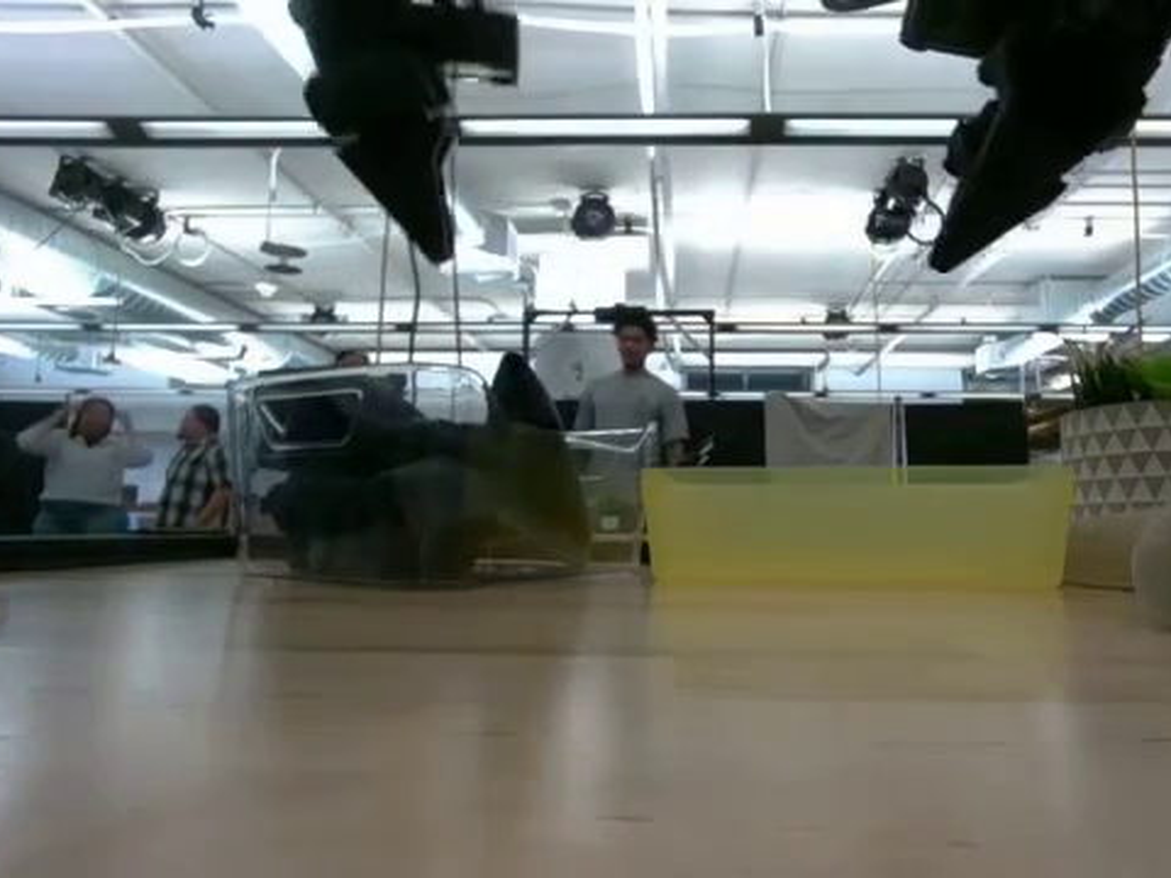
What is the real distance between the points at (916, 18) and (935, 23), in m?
0.009
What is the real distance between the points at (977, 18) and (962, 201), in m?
0.098
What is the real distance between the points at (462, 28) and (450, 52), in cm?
1.4
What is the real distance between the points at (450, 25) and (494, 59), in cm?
2.7
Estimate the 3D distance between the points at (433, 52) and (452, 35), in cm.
1.4
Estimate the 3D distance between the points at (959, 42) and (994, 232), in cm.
9.3
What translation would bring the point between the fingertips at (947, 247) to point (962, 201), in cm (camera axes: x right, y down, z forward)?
-0.2, -1.3, -2.4
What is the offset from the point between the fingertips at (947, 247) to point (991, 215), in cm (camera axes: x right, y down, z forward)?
0.9, -0.7, -2.6
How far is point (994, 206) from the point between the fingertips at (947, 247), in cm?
3.0
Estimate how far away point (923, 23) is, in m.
0.368
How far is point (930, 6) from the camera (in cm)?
35.5
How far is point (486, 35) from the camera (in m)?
0.427
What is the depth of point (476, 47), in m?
0.427
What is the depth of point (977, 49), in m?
0.377
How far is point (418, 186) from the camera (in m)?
0.427
